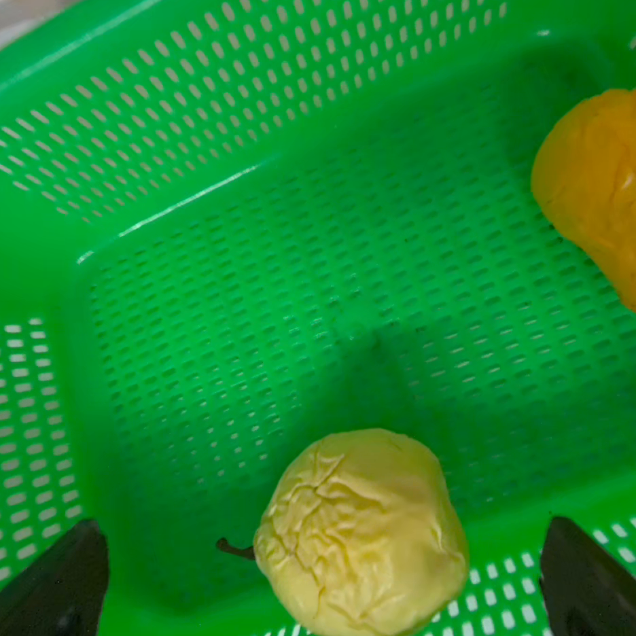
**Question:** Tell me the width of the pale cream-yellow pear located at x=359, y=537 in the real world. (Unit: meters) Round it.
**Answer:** 0.07 m

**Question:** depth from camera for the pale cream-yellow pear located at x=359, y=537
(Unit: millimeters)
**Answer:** 151 mm

